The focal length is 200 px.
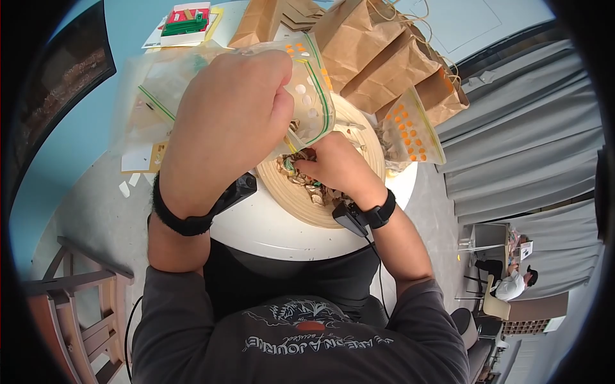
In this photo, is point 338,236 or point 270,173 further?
point 338,236

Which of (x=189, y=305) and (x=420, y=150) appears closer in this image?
(x=189, y=305)

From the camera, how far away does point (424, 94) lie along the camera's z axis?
0.360 meters

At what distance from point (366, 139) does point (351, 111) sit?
0.074m

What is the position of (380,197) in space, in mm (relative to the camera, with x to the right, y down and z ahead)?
(102, 3, 269)

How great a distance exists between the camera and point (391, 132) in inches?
16.86

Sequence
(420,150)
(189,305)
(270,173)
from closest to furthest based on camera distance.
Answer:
(189,305) < (270,173) < (420,150)

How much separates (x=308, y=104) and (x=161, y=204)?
22.5 centimetres

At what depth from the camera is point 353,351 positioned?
0.200 metres

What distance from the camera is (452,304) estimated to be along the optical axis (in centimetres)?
164.9

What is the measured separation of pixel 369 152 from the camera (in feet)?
1.408

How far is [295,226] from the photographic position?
13.85 inches

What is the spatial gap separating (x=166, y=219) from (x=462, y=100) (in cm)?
63.0

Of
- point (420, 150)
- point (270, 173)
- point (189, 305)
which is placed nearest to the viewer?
point (189, 305)

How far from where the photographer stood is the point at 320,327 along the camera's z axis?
269 mm

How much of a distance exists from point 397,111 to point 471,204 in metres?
2.209

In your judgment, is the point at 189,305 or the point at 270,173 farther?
the point at 270,173

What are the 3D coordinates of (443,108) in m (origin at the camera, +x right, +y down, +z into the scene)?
(0.322, -0.207, 0.361)

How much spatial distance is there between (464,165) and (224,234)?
216.2 centimetres

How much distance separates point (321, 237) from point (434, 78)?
0.438m

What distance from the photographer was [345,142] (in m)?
0.273

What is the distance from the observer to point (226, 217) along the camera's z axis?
0.297 m

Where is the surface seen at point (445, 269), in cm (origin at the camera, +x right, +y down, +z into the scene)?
(149.9, 82.2, 167.0)
